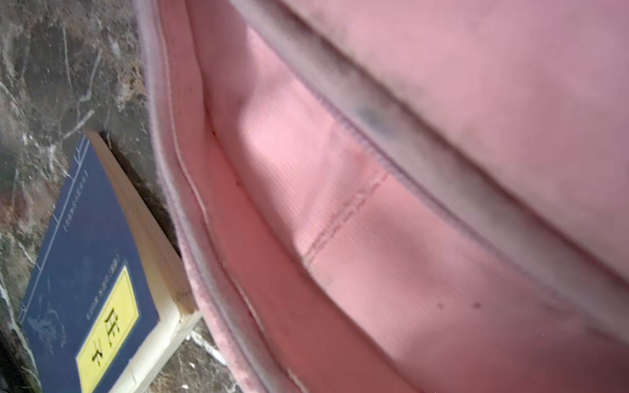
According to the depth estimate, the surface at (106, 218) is 0.198 m from the camera.
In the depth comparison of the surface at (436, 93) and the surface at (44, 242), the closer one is the surface at (436, 93).
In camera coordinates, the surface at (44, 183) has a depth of 0.260 m.
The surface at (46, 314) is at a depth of 0.249 m.
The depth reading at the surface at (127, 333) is 0.171 m.
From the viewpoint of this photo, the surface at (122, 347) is 0.171 m away.
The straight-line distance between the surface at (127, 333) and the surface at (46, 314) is 0.135 m.
